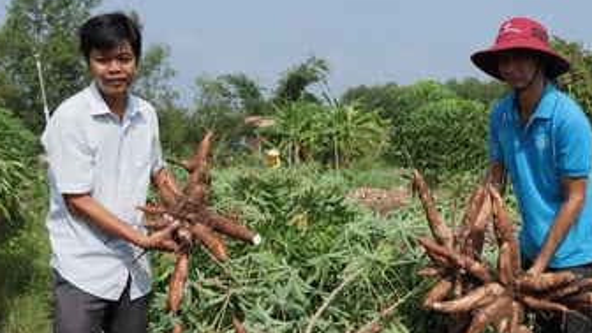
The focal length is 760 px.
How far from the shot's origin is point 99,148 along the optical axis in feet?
9.14

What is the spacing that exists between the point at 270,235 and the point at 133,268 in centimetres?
99

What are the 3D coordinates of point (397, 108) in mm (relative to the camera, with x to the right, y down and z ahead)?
(1448, -830, 10888)

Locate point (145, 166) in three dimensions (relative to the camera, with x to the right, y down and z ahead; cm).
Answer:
(-55, 0, 294)

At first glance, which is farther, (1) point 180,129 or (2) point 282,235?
(1) point 180,129

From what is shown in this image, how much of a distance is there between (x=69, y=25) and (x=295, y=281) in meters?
33.2

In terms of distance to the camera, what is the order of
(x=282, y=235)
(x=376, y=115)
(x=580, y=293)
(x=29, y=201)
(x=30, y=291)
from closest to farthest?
(x=580, y=293) → (x=282, y=235) → (x=30, y=291) → (x=29, y=201) → (x=376, y=115)

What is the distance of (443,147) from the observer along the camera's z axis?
8.35m

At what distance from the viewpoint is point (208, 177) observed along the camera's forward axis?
10.0 ft

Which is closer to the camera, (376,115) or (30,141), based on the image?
(30,141)

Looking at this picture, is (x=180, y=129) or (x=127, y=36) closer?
(x=127, y=36)

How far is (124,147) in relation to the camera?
288 cm

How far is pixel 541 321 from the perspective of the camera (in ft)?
10.1

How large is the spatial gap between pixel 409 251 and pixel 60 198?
1.54 meters

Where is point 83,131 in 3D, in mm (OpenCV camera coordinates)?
(-701, -113, 2709)

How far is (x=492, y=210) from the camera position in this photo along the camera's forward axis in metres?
2.90

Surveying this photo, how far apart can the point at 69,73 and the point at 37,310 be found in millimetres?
29512

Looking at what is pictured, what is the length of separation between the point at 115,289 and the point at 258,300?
704 mm

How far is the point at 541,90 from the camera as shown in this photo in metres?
2.87

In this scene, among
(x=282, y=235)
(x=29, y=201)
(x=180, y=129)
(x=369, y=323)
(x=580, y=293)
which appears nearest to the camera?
(x=580, y=293)

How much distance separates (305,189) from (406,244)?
28.4 inches

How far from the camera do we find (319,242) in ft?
12.1

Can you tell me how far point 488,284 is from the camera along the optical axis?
108 inches
